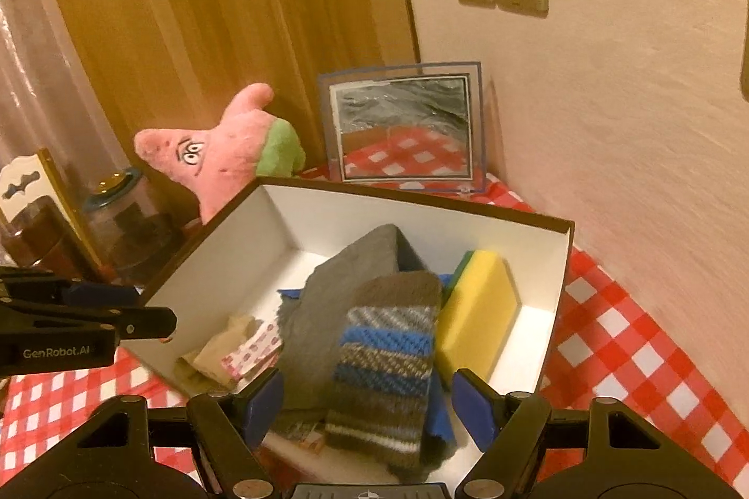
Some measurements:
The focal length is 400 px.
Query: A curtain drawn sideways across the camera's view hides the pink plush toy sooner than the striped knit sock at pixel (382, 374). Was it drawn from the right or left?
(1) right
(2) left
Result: (2) left
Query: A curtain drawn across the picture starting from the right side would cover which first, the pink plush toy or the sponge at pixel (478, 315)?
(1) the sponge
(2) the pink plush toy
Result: (1) the sponge
